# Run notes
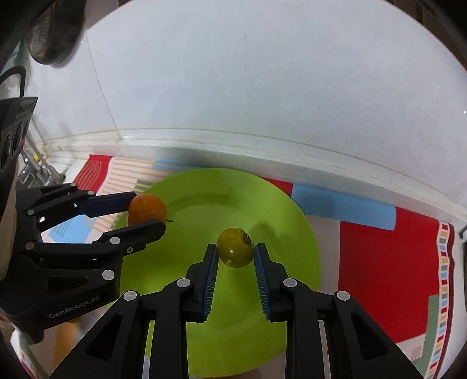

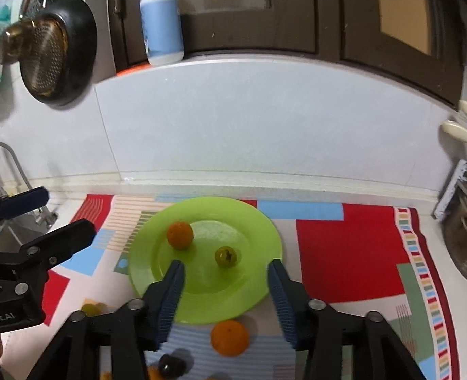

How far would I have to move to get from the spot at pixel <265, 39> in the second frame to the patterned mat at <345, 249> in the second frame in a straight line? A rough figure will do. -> 36cm
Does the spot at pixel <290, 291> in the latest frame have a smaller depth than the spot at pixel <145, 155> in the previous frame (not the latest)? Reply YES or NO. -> YES
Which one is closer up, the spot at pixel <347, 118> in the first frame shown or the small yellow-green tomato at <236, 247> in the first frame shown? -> the small yellow-green tomato at <236, 247> in the first frame shown
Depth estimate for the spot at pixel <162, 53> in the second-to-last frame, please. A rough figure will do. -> 13cm
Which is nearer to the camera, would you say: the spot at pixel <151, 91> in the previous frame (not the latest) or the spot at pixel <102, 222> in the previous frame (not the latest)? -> the spot at pixel <151, 91> in the previous frame (not the latest)
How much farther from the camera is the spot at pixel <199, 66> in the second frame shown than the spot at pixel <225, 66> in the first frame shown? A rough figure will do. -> 12cm
